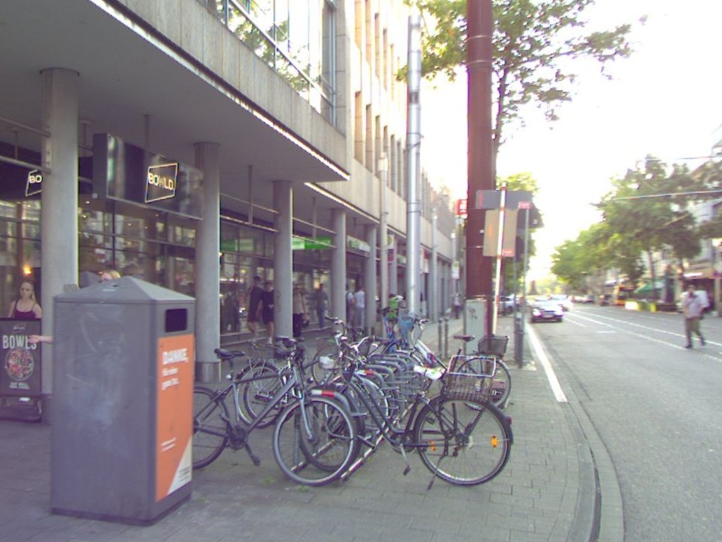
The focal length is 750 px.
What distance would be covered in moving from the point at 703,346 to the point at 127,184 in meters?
19.2

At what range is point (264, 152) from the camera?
532 inches

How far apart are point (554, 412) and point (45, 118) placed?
7.19 metres

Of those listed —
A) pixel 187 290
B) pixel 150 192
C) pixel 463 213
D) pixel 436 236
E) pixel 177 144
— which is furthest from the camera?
pixel 436 236

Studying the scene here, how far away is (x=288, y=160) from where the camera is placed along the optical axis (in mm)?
14370

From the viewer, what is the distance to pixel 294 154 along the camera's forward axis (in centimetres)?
1387

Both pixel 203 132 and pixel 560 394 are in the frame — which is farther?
pixel 560 394

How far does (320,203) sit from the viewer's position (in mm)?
21486

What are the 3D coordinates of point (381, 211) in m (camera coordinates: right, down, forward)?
(0.59, -1.90, 25.96)

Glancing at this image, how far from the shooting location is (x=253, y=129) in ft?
38.1

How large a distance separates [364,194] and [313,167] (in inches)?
322

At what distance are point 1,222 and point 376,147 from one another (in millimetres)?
15990

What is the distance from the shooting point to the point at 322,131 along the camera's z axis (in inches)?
548

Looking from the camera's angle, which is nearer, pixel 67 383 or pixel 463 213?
pixel 67 383

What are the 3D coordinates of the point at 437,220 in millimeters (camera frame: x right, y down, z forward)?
(3844, -2532, 41806)

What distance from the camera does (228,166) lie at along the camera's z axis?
1489cm

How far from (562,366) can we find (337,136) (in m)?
6.70

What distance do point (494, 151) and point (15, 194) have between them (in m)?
9.25

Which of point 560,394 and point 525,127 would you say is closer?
point 560,394

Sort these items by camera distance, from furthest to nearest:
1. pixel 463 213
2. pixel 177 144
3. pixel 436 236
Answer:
pixel 436 236
pixel 463 213
pixel 177 144

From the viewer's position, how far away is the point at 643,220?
76161mm

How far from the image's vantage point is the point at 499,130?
18258 mm

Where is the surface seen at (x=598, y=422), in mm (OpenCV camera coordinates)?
(2799, 1773, 9882)
